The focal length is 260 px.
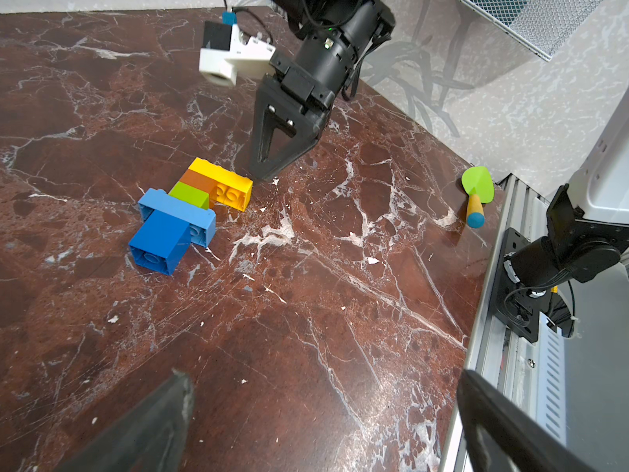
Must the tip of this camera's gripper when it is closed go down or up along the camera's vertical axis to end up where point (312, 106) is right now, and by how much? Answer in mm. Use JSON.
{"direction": "up", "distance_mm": 168}

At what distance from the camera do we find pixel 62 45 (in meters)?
0.360

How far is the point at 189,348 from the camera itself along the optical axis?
224mm

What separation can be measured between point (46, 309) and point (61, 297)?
0.011 m

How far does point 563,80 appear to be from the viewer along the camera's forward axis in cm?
48.8

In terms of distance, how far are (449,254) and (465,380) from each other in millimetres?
339

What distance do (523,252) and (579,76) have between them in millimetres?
368

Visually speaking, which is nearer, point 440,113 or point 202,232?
point 202,232

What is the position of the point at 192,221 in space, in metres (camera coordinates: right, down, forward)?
(-0.113, -0.013, 0.251)

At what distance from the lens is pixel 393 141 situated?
51.3 cm

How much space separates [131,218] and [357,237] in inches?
9.89

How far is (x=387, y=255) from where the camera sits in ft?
1.148

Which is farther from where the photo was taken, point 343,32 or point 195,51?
point 195,51

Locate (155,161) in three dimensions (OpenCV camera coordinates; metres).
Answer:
(-0.182, -0.080, 0.312)

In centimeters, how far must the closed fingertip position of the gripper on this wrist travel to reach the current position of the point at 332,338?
17.8

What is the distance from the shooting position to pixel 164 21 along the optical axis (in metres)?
0.472

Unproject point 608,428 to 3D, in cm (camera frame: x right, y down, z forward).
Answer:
(36.2, 22.2, 31.2)

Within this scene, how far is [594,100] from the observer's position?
1.567ft

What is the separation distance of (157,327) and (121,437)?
0.179m

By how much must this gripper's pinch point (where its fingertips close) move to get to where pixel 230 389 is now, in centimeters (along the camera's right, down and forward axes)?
(-7.2, 6.7, 12.3)

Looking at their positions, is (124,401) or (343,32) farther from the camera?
(343,32)

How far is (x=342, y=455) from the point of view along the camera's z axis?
0.217 metres

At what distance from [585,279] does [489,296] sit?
10.9cm

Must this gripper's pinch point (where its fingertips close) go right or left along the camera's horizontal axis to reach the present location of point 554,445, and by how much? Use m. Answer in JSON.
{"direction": "right", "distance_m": 0.053}

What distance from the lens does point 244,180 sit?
11.71 inches

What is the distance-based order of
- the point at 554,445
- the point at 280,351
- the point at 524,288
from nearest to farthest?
the point at 554,445 → the point at 280,351 → the point at 524,288

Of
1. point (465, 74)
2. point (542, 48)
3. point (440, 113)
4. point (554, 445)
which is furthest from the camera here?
point (440, 113)
